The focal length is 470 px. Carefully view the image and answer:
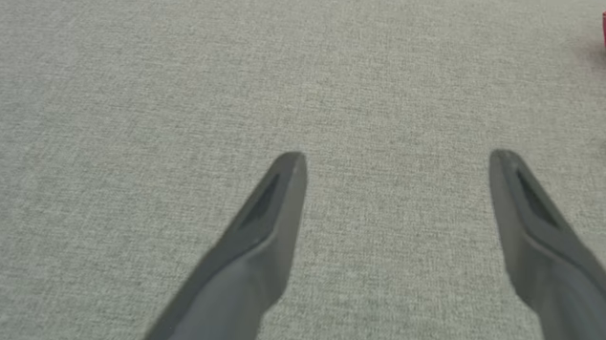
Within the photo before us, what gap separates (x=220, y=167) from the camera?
0.224 metres

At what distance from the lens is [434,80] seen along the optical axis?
26.1cm

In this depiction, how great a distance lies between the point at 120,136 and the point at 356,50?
0.138m

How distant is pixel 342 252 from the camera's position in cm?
19.4

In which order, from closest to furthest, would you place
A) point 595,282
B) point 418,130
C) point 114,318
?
point 595,282 < point 114,318 < point 418,130

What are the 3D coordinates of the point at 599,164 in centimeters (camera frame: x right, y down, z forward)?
(15.0, -0.2, 21.7)

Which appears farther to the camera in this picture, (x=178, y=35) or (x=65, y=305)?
(x=178, y=35)

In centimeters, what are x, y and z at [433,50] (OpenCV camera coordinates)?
(8.2, -7.6, 28.3)

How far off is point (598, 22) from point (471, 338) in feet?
0.925

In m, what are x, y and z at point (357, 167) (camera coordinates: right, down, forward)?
(0.026, -0.001, 0.222)

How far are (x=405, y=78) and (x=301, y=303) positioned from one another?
0.469ft

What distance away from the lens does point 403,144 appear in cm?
22.9

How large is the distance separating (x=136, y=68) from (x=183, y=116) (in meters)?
0.051

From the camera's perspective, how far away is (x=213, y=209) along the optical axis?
0.209 m

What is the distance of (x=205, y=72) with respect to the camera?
0.884 feet

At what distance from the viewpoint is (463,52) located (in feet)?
0.924

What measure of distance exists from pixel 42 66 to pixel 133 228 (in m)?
0.133

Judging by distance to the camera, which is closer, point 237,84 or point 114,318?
point 114,318

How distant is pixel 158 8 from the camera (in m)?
0.317

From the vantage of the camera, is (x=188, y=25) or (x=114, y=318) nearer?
(x=114, y=318)

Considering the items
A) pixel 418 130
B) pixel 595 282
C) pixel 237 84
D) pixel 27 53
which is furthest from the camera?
pixel 27 53

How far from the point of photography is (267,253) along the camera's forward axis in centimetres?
8.0

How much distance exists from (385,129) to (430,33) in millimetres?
100
